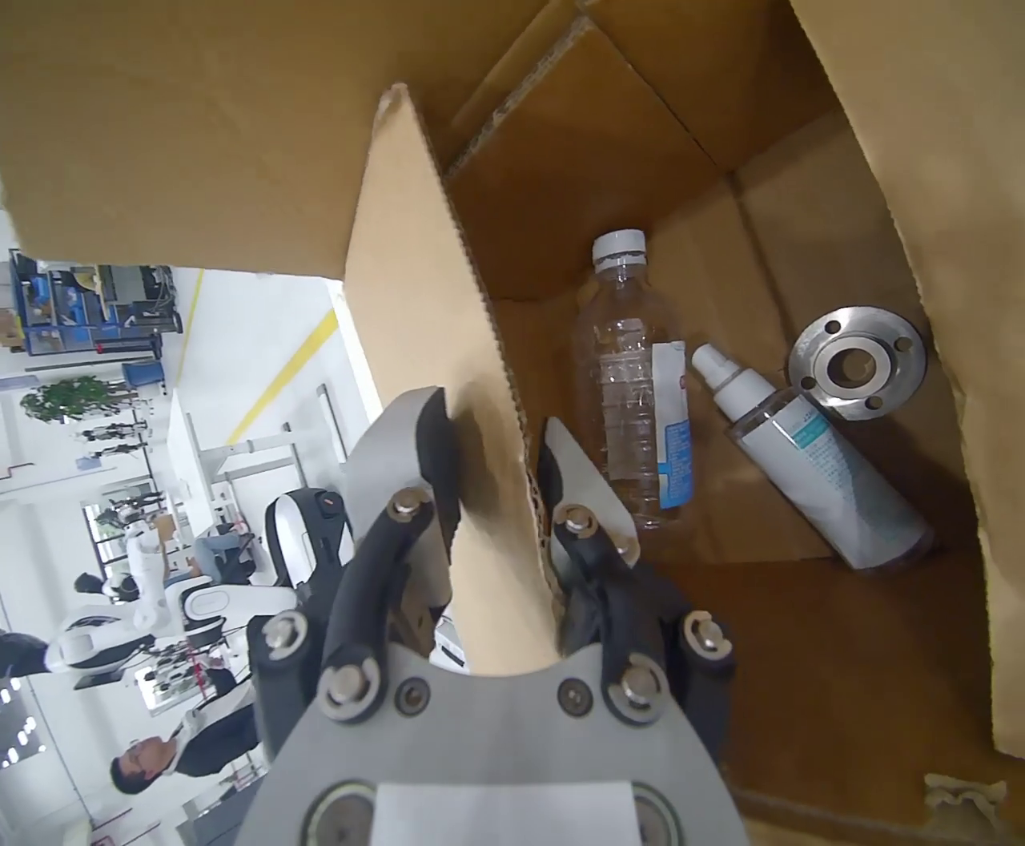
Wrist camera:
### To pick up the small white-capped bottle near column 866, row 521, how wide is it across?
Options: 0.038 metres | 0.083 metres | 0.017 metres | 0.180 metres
0.038 metres

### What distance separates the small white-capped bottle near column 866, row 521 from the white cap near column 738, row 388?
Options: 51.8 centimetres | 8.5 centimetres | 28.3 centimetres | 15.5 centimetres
8.5 centimetres

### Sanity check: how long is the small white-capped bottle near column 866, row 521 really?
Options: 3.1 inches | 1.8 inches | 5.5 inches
5.5 inches

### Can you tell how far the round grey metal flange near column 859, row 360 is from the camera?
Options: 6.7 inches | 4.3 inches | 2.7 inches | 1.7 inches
6.7 inches

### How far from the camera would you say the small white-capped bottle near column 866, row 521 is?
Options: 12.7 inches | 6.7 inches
6.7 inches

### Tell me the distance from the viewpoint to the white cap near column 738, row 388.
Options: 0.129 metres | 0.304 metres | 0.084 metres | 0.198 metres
0.198 metres

